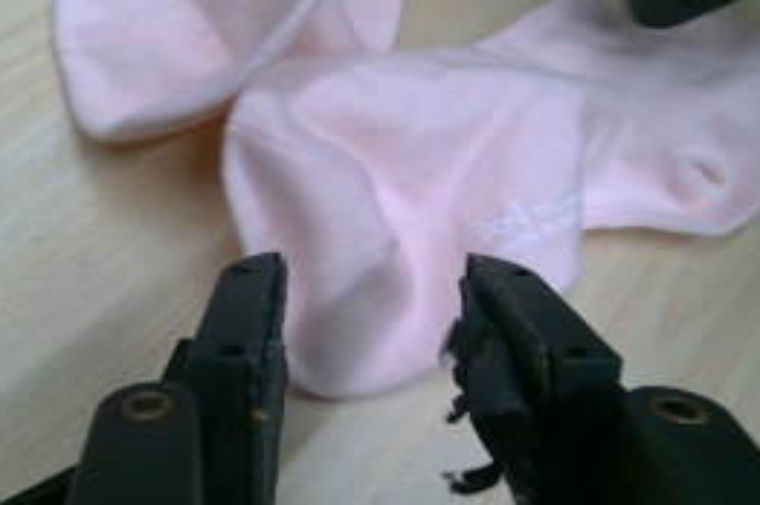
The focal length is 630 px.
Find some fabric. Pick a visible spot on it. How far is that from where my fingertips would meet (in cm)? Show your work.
Where the fingertips would meet: at (373, 317), depth ~ 11.4 cm
Fabric: at (190, 4), depth ~ 15.8 cm
Forward = object depth - fingertip depth = 15.8 - 11.4 = 4.4 cm
Right of the fingertips ~ -4.2 cm
Down from the fingertips ~ -7.6 cm
Total distance = sqrt(forward**2 + right**2 + down**2) = sqrt(4.4**2 + (-4.2)**2 + (-7.6)**2) = 9.7 cm
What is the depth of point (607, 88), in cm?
18.5
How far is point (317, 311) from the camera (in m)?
0.12
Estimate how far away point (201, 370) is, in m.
0.07
